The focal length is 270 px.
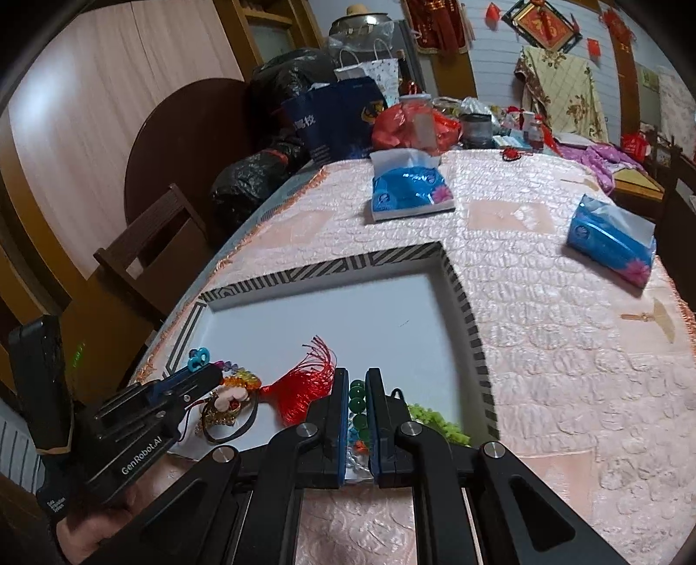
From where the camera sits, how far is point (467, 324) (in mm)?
209

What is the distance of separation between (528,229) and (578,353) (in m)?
0.21

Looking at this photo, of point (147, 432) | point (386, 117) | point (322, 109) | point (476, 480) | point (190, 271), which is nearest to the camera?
point (476, 480)

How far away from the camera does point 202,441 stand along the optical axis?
223 millimetres

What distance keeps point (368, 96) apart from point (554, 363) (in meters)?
0.77

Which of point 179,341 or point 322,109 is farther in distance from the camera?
point 322,109

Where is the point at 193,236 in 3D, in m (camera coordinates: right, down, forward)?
(-0.534, -0.247, 0.782)

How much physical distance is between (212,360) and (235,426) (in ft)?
0.34

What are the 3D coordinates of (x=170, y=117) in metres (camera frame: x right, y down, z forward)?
(-0.730, -0.781, 0.696)

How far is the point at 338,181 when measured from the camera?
57.6cm

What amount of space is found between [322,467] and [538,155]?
75.3cm

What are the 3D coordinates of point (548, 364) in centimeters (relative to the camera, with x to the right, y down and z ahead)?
(17.4, 4.9, 18.5)

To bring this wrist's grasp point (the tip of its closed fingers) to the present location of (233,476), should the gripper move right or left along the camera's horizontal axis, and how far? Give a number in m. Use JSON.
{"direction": "left", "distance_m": 0.033}

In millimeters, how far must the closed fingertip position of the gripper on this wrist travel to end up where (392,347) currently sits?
122

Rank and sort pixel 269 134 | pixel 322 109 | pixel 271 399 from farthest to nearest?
pixel 269 134, pixel 322 109, pixel 271 399

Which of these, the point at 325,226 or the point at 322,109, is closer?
the point at 325,226

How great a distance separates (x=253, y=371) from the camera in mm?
269

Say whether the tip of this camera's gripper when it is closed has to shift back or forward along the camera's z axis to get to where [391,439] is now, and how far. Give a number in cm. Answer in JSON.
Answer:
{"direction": "back", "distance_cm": 5.3}

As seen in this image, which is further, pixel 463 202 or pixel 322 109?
pixel 322 109

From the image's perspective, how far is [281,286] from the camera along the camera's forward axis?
0.33m

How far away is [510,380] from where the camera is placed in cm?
18.9

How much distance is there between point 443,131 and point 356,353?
23.32 inches

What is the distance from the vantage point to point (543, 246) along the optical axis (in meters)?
0.28

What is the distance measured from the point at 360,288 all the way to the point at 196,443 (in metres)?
0.25

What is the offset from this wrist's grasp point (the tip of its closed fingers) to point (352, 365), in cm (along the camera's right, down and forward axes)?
(0.1, 1.6, 11.4)

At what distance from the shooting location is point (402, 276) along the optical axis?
0.990ft

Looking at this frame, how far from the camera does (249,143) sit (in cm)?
108.7
